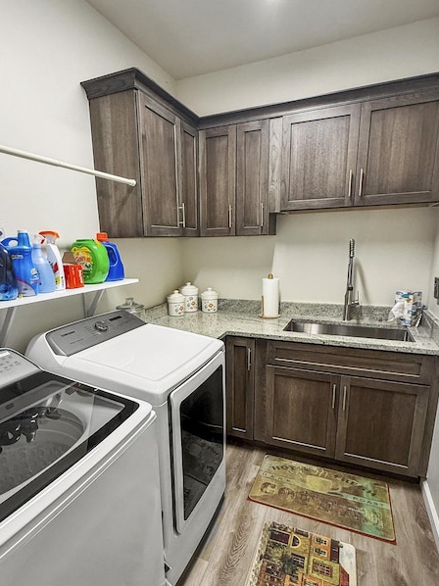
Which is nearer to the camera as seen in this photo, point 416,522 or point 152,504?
point 152,504

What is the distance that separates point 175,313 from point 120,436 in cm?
170

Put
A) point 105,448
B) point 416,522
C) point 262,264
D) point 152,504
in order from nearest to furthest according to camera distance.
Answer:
point 105,448, point 152,504, point 416,522, point 262,264

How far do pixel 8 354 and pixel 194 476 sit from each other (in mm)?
960

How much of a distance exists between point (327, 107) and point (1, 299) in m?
2.13

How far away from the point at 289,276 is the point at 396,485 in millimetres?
1561

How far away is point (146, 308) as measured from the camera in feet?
8.19

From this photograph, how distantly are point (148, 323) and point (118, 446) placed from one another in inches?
42.5

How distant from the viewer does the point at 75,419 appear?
3.41 feet

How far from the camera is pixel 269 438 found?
7.38ft

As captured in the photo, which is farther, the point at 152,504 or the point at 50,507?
the point at 152,504

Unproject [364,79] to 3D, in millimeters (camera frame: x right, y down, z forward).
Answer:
(934, -1379, 2369)

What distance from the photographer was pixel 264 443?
230cm

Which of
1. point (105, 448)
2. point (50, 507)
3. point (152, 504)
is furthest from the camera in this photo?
point (152, 504)

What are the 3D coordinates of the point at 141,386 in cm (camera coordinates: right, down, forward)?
(-29, 35, 117)

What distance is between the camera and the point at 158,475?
1.08 m

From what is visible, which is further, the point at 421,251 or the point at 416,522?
the point at 421,251

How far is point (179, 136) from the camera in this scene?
2257 mm

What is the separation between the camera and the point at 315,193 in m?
2.28

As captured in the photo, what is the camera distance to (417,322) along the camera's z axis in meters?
2.27

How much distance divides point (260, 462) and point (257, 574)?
0.81m

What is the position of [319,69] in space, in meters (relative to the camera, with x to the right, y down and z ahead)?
(0.67, -1.51, 2.45)

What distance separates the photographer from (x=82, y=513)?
0.74m
